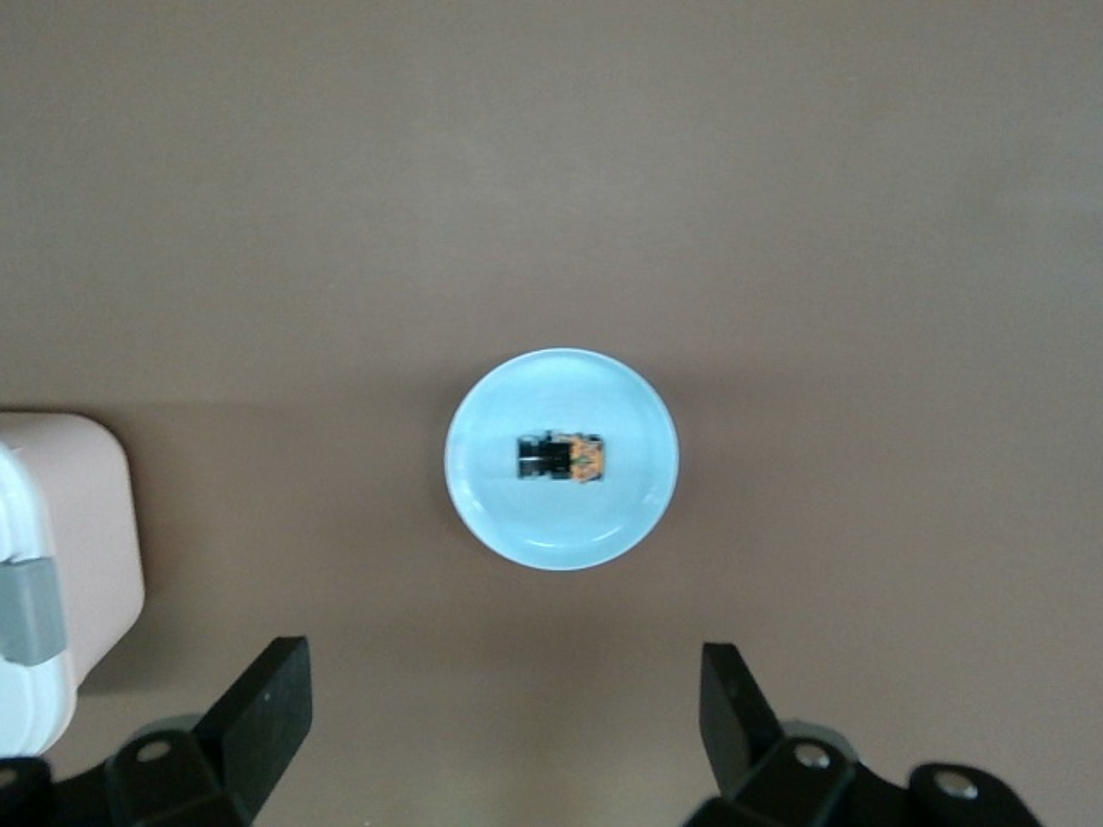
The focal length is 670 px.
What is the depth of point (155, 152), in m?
0.493
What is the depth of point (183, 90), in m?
0.485
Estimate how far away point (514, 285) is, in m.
0.523
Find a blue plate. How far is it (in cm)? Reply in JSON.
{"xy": [545, 524], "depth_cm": 56.1}
